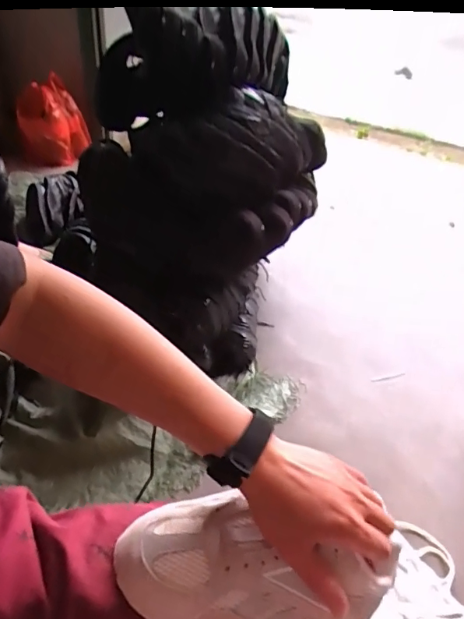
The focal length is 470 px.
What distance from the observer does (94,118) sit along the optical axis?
1494mm

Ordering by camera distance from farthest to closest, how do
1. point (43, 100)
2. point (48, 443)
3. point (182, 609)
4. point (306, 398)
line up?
point (43, 100) > point (306, 398) > point (48, 443) > point (182, 609)

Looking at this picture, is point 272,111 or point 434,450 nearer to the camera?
point 272,111

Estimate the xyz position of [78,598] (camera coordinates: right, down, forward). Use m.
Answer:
(-0.121, 0.227, 0.368)

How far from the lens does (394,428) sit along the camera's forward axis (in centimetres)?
104.1

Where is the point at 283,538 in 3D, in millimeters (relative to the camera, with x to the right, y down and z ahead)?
(42, 186, 380)

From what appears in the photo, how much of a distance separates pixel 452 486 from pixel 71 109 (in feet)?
4.851

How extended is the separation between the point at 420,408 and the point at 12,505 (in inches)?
35.83

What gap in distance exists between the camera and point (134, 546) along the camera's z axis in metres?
0.387

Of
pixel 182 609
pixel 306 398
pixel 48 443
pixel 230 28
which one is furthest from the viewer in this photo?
pixel 306 398

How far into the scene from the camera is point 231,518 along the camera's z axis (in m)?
0.412

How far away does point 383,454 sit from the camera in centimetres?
100.1

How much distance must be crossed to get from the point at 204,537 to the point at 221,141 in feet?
2.022

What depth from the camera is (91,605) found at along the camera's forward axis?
1.207 feet

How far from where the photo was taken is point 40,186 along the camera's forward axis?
1.312m

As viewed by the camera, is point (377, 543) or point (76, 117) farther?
point (76, 117)

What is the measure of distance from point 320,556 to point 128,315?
24.8 cm

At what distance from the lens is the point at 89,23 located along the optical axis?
138.3 cm

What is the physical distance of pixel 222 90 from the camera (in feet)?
2.563

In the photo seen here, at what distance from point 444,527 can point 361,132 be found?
4.605ft

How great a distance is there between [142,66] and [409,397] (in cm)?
93.1

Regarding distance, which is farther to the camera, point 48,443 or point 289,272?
point 289,272

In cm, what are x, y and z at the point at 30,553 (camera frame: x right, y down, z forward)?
(-17.2, 20.8, 39.9)
